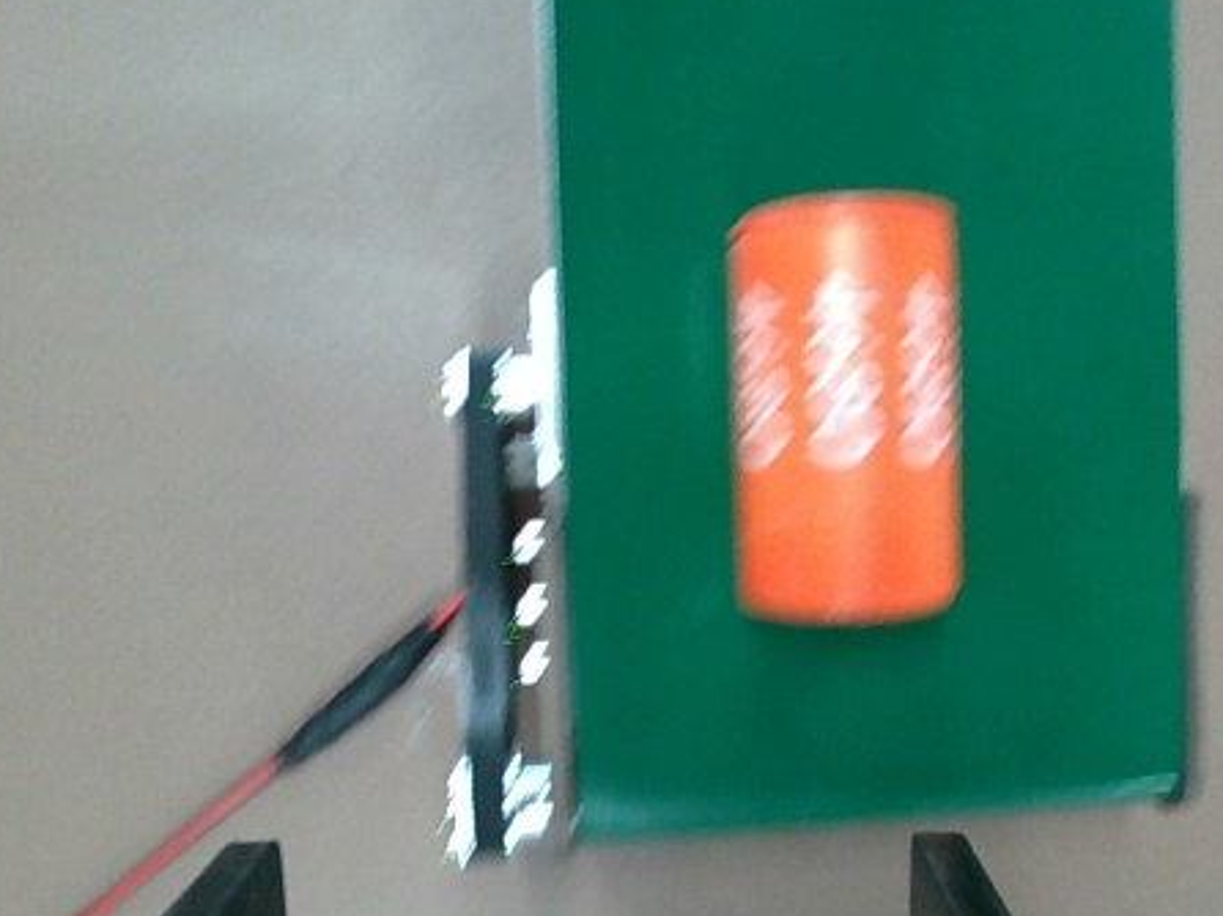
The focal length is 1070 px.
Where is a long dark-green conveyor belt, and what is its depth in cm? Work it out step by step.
Location: (854, 9)
Edge pixels: (563, 314), (1175, 301)
Size in pixels = sqrt((1175 - 563)**2 + (314 - 301)**2) = 612 px
True size ~ 14.5 cm
Distance = focal length * true size / size in pixels = 1070 * 14.5 / 612 = 25.4 cm
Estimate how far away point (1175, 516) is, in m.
0.254
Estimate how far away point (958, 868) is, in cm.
13.6
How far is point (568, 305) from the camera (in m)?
0.242
